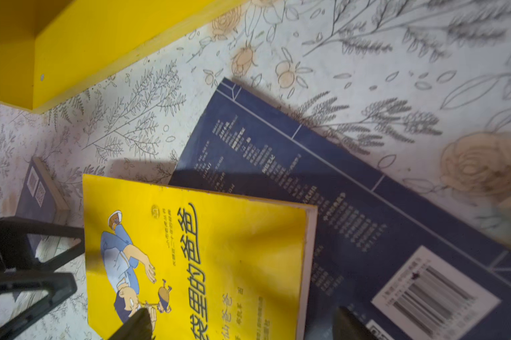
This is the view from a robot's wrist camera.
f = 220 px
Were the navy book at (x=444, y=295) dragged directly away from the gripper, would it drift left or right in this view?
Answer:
right
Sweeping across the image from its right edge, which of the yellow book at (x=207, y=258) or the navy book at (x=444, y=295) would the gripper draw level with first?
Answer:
the navy book
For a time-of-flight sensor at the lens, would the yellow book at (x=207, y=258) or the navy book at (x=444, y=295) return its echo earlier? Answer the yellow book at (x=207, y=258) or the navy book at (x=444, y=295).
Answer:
the navy book
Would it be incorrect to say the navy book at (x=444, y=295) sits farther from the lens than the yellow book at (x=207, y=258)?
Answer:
yes
